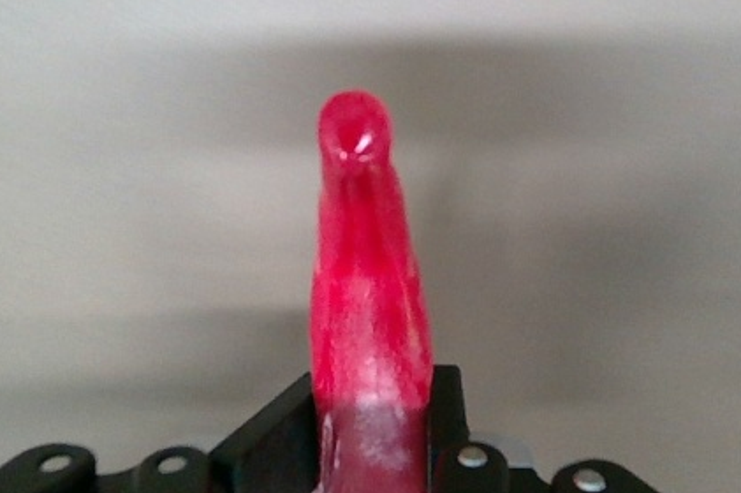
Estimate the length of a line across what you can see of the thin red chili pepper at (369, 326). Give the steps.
Actual span ≈ 2.4 cm
Edge pixels: (310, 326), (428, 326)
Span in the image = 428 − 310 = 118 px
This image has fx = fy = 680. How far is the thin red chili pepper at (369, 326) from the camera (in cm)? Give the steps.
Distance from the camera = focal length × actual span ÷ span in the image = 680 × 2.4 ÷ 118 = 13.8 cm
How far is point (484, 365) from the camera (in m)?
0.203
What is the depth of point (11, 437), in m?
0.201
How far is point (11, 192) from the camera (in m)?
0.185
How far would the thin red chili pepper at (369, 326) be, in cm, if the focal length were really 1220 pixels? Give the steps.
Distance from the camera = focal length × actual span ÷ span in the image = 1220 × 2.4 ÷ 118 = 24.8 cm
